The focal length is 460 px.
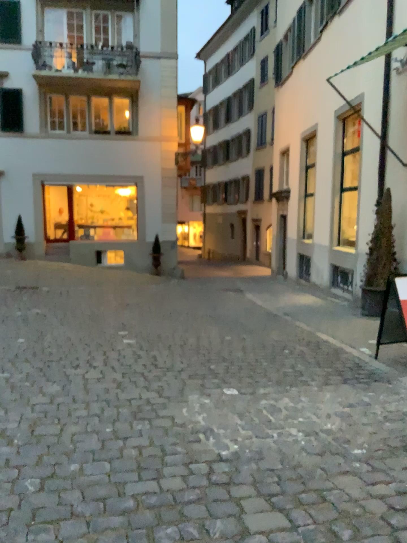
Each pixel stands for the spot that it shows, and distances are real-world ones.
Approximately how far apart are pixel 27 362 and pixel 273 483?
275cm

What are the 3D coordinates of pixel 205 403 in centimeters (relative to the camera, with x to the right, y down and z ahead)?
(2, 107, 355)

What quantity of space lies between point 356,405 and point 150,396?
170cm

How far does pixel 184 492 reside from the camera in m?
2.31

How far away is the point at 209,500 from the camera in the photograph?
2256mm

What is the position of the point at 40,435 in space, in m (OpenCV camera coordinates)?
(-1.01, 1.06, 2.85)

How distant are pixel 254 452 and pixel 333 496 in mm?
568

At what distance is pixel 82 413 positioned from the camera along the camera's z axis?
3.20 meters

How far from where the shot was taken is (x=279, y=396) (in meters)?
3.83

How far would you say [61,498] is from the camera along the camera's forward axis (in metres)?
2.20

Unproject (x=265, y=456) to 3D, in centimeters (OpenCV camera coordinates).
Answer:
(38, 115, 276)

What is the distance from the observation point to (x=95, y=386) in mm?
3775

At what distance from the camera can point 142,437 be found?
2893 millimetres

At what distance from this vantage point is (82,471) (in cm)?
245

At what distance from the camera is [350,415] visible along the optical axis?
3547 millimetres
